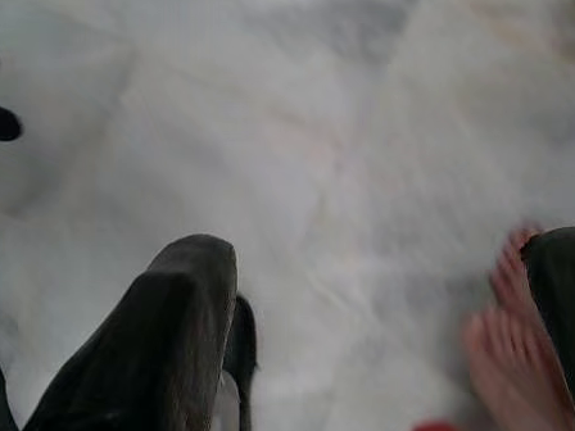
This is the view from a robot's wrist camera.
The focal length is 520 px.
### Could you check which is nearer to the camera, point (226,312) or point (556,159)? Reply in plain English.
The nearer one is point (226,312).

### How distant is point (266,10) from point (556,159) in meters? Reply in plain English.
My estimate is 0.407 m.

### Depth of point (266,10) from the viewer in meters? Reply in plain English.
Its depth is about 0.606 m.

### Tell me the distance from the viewpoint to point (254,14). Give it in meters. Reply in plain English.
Somewhere near 0.606 m.

### Give me the depth of point (470,332). Give it in meters. Reply in plain English.
Close to 0.547 m.

### does point (381,104) exceed 0.3 m in distance from the camera
(yes/no)
Yes

### What distance is point (389,85) from the camera at in meters? Reply in plain English.
The depth is 0.620 m.

